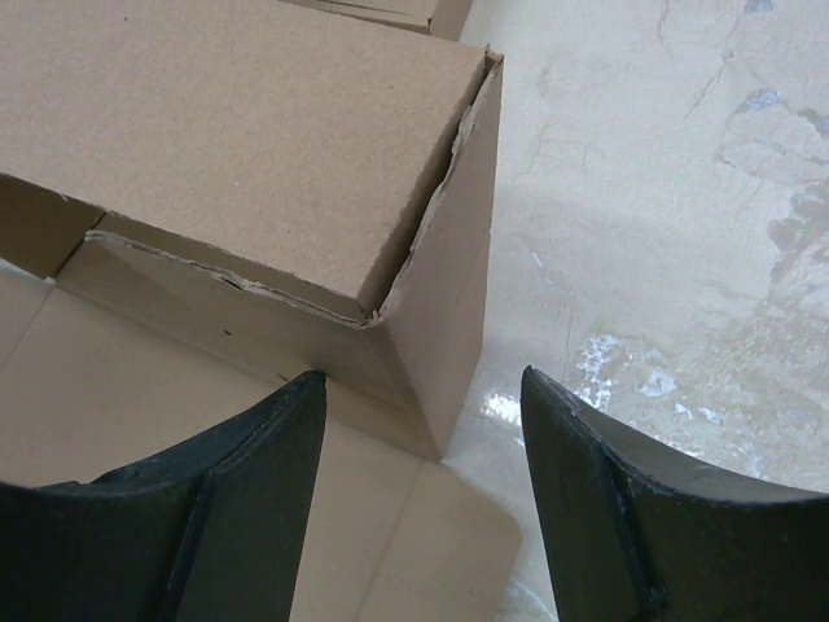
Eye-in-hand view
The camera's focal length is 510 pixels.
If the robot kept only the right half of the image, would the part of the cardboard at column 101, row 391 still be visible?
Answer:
no
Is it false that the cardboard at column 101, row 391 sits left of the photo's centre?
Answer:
no
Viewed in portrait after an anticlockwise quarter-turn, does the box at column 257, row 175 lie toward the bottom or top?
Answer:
bottom
